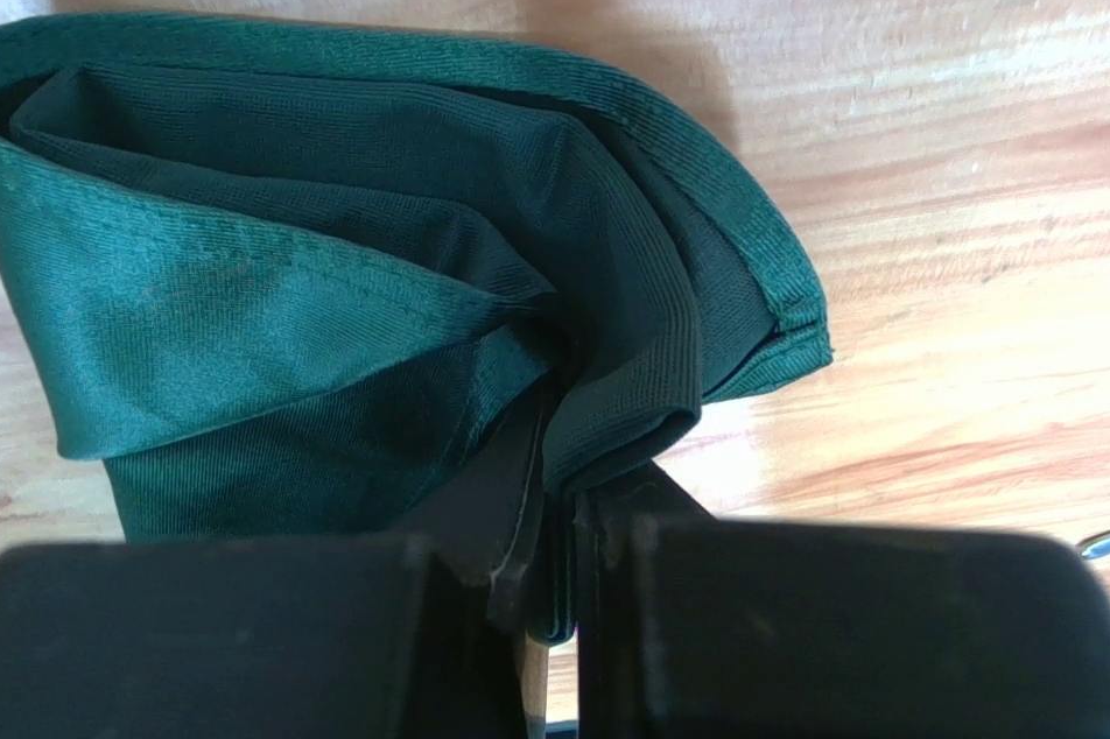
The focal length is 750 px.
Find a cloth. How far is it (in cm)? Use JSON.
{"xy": [345, 230], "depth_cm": 13.0}
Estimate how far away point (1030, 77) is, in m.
0.121
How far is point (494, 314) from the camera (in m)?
0.133
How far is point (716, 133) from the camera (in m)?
0.126
